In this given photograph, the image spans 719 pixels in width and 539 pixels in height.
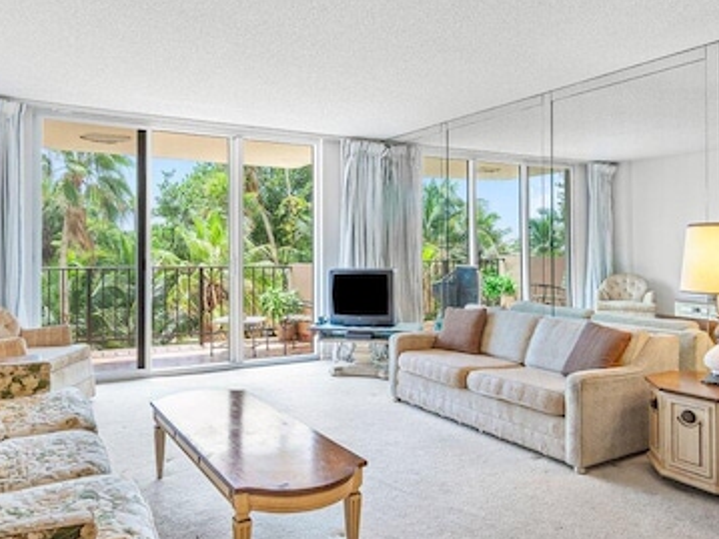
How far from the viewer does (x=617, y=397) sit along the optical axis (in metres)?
3.41

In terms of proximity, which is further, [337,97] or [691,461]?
[337,97]

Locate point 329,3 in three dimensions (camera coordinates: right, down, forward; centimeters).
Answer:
(-17, -139, 309)

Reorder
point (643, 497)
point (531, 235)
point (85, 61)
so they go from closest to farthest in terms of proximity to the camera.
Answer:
point (643, 497) < point (85, 61) < point (531, 235)

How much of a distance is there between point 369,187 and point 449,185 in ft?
2.90

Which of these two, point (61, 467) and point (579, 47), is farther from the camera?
point (579, 47)

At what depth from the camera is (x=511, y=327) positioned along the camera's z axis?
4.52m

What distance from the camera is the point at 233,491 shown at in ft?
6.55

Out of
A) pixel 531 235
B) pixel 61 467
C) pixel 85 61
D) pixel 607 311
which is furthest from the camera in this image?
pixel 531 235

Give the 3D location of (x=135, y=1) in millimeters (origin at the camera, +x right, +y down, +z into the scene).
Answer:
(-1164, -1385, 2988)

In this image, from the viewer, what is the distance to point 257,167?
7241 mm

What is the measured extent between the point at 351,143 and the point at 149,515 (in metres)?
5.35

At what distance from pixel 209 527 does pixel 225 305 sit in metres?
3.94

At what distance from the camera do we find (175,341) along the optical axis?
6.44 meters

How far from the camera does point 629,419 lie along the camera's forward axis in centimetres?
347

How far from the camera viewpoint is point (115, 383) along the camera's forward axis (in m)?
5.29

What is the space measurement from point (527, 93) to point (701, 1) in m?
1.79

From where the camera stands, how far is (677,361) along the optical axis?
3767 millimetres

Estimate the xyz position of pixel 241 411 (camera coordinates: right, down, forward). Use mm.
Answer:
(-605, 719, 2952)

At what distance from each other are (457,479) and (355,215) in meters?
3.89

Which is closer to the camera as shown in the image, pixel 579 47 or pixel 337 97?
pixel 579 47

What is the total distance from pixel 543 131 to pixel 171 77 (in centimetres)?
309

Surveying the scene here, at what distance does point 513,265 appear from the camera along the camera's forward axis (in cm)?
609
